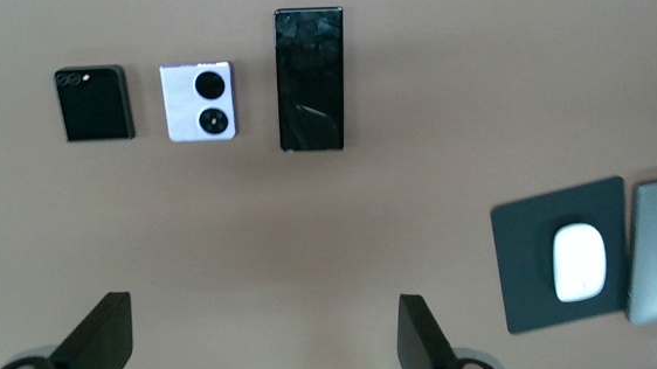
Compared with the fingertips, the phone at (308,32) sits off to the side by 23 mm to the right.
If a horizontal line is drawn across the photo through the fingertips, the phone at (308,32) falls above it.
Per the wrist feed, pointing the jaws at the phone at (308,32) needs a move up.
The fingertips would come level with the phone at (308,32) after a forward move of 317 mm.
